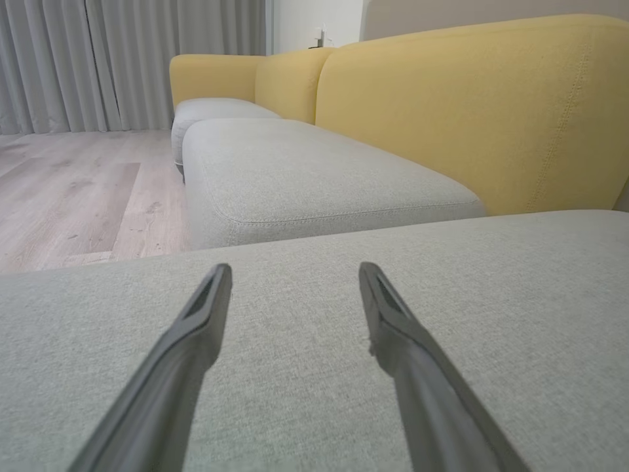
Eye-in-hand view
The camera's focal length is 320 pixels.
Work out whether the spot at pixel x=160, y=50 or the spot at pixel x=537, y=354 is the more distant one.
The spot at pixel x=160, y=50.
From the camera, how far is the spot at pixel x=190, y=43?
2.98 meters.
Depth of the spot at pixel x=93, y=141 from the viewer?
2.53 meters.
Work out how far the spot at pixel x=579, y=288 is from the camera's viewpoint.
0.27 meters.
Depth reading at the spot at pixel x=100, y=212?
1.26 meters.
Guess how far the spot at pixel x=326, y=67 is from the lens.
1.41 meters.
What's the distance between the spot at pixel x=537, y=354 and the spot at pixel x=93, y=141?
3.17 meters.
